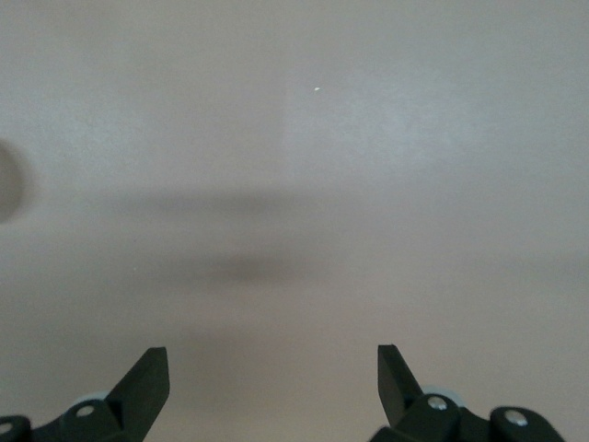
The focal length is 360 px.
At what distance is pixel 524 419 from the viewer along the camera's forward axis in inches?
3.65

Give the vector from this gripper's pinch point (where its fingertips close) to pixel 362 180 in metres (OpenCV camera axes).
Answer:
(0.092, -0.111, 0.278)

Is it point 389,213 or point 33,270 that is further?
point 33,270

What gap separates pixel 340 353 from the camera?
0.486 meters

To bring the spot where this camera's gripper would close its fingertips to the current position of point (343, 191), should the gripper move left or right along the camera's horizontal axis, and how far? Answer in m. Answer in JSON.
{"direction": "right", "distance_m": 0.069}

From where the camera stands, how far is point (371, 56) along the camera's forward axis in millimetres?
416

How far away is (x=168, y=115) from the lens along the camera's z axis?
1.474 ft

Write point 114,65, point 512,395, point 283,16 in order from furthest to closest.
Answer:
point 512,395 > point 114,65 > point 283,16

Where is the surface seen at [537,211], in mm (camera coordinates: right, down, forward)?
(295, -14, 431)

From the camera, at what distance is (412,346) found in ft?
1.560

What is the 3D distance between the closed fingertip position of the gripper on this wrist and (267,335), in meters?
0.342

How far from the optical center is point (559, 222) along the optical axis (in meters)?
0.431

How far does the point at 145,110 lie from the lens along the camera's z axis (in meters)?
0.451

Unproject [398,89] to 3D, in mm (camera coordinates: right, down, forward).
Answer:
(121, -157, 420)

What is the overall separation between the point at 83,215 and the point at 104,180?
0.060m

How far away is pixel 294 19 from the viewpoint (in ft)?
1.365

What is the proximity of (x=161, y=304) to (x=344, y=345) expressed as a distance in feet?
0.854

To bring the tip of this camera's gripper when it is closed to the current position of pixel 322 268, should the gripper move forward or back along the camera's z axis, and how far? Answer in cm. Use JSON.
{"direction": "forward", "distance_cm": 30.2}

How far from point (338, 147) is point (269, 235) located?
0.464 feet

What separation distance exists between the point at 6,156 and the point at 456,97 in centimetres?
58.5

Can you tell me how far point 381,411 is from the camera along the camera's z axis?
19.50 inches

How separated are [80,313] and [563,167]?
667 millimetres

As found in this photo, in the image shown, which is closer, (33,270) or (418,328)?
(418,328)

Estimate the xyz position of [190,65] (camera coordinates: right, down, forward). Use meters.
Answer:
(-0.131, -0.193, 0.436)

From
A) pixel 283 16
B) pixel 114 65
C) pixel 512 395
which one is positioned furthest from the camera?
pixel 512 395

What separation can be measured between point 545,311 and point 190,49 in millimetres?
554

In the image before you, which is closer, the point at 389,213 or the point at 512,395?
the point at 389,213
